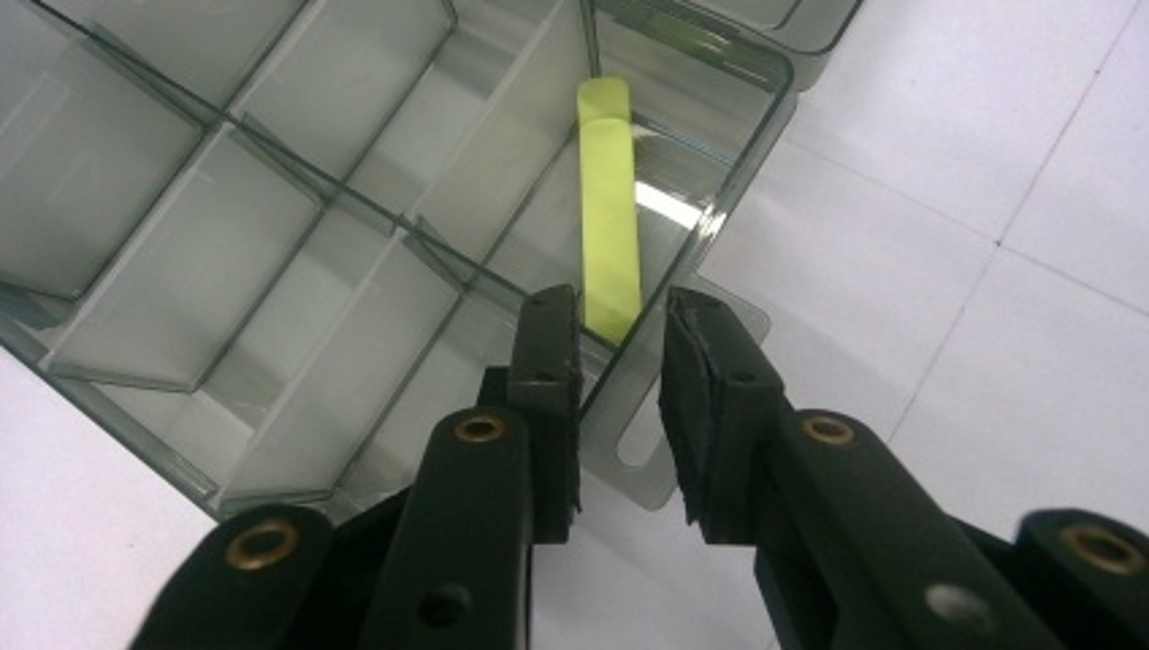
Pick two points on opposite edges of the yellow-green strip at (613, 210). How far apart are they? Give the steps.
Actual size ≈ 1.3 cm
Opposite edges: (580, 212), (634, 210)
Size in pixels = √((634 - 580)² + (212 - 210)²) = 54 px
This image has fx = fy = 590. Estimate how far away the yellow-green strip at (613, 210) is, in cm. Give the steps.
Depth = focal length · actual size / size in pixels = 590 · 1.3 / 54 = 14.2 cm
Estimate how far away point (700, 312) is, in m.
0.089
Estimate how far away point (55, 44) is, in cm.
18.8
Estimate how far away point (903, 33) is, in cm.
15.4
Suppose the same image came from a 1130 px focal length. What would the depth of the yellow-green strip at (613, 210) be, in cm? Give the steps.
Depth = focal length · actual size / size in pixels = 1130 · 1.3 / 54 = 27.2 cm
